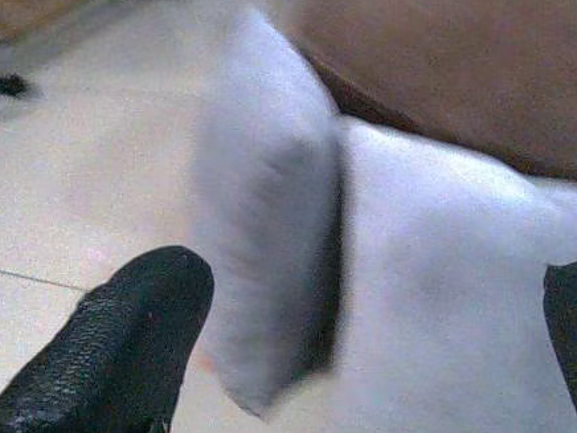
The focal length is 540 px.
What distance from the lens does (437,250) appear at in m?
0.340

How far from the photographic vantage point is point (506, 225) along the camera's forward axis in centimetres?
31.3

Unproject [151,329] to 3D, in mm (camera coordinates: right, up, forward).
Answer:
(-18, -15, 74)

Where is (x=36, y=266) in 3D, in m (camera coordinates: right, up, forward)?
(-0.405, -0.083, 0.897)

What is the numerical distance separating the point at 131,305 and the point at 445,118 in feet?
1.214

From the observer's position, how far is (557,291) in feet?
0.310

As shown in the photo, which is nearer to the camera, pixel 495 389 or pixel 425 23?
pixel 495 389

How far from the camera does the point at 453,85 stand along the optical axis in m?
0.403

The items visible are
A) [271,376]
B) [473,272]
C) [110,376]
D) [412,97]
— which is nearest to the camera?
[110,376]

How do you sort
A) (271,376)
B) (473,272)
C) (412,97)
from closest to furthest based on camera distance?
(473,272) → (412,97) → (271,376)

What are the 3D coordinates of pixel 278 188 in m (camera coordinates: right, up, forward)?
(-0.006, 0.021, 0.420)

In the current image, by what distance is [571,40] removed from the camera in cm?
37.9

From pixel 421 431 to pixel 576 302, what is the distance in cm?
32.3

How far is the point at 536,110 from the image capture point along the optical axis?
0.365m

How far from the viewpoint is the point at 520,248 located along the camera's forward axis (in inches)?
12.04

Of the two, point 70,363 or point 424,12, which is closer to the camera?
point 70,363

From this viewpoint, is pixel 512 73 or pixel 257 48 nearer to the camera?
pixel 512 73

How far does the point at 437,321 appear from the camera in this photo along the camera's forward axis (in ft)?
1.125

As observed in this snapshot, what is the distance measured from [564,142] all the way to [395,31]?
0.178m

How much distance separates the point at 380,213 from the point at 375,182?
24 millimetres

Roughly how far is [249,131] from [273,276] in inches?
5.45

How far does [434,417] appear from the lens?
1.186ft

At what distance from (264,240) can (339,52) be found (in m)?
0.183
